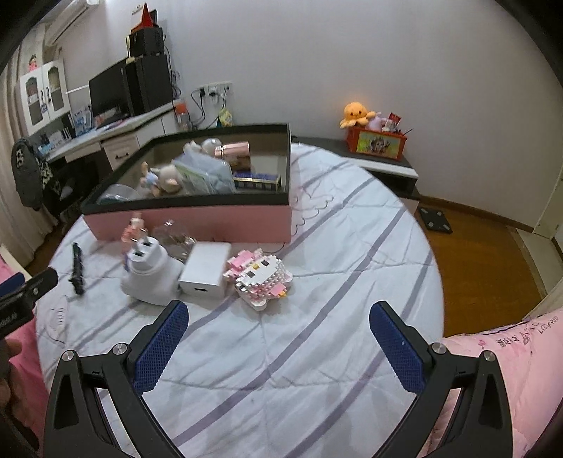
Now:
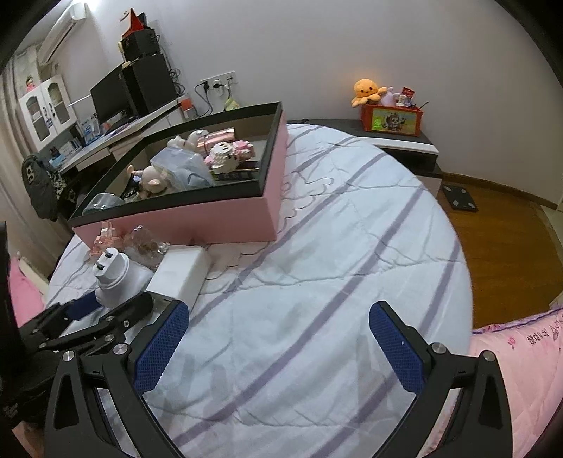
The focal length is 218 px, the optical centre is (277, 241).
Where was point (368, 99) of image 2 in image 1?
[357, 122]
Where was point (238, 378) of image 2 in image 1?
[269, 349]
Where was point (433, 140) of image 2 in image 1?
[414, 164]
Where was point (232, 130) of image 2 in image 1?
[247, 144]
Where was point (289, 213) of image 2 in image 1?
[299, 221]
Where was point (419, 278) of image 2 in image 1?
[402, 275]
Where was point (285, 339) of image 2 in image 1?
[306, 316]
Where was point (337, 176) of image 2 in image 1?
[336, 195]
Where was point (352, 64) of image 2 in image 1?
[345, 87]
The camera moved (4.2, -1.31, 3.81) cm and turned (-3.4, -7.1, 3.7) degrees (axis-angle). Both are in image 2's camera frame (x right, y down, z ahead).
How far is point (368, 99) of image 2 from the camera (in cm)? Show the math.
In image 1: (357, 122)
Lens distortion: too large to triangulate
Depth by eye ≈ 85.1 cm
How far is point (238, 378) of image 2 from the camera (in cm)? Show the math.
In image 1: (269, 349)
Lens distortion: too large to triangulate
Depth by eye ≈ 11.2 cm
